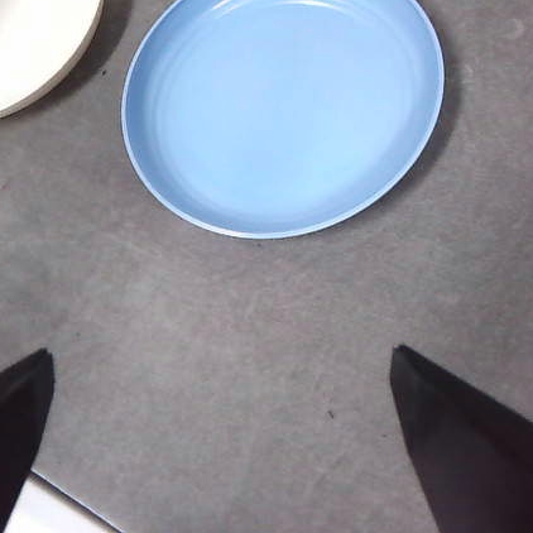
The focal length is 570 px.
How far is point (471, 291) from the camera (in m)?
0.312
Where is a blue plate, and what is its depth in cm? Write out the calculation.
Position in the image: (283, 92)
Endpoints: (124, 95), (441, 95)
Size in pixels = 441 - 124 = 317 px
Actual size: about 19.7 cm
Distance from the camera = focal length * actual size / size in pixels = 570 * 19.7 / 317 = 35.4 cm
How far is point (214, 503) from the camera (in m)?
0.309
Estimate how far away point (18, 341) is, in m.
0.368
